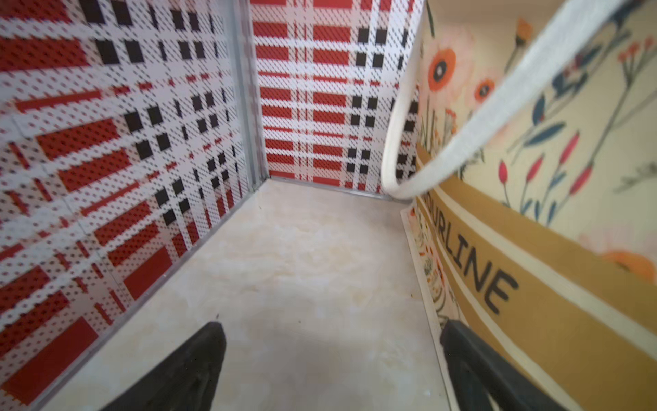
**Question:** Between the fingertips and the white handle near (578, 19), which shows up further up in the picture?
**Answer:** the white handle near (578, 19)

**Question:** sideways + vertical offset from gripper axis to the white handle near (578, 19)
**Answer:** 100 mm to the right; 108 mm up

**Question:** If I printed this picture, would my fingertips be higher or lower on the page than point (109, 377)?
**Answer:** higher

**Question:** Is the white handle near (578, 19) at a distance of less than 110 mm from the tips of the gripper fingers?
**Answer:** no

